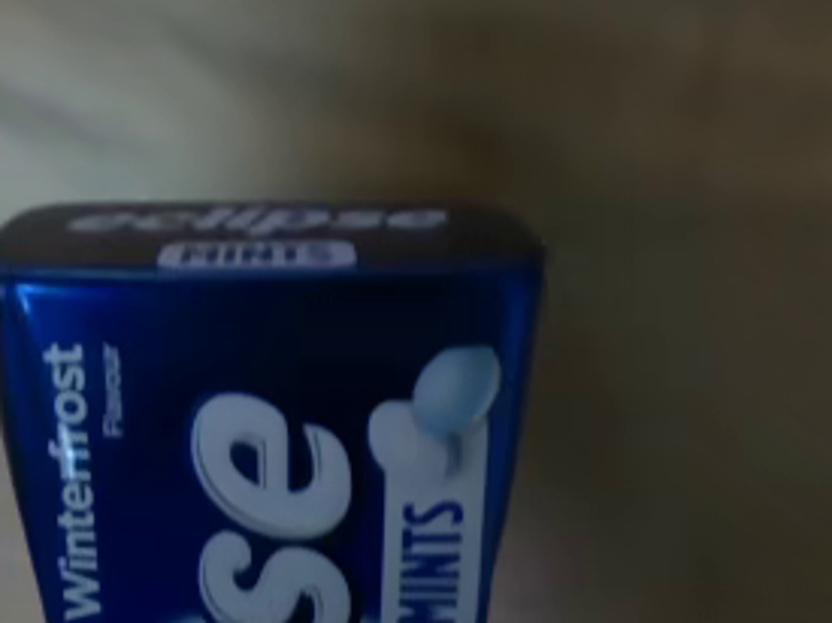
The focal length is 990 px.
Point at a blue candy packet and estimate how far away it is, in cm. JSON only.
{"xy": [261, 352], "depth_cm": 6.4}
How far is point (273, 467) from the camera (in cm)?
6.6
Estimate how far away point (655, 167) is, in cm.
16.9
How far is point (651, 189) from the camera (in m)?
0.17
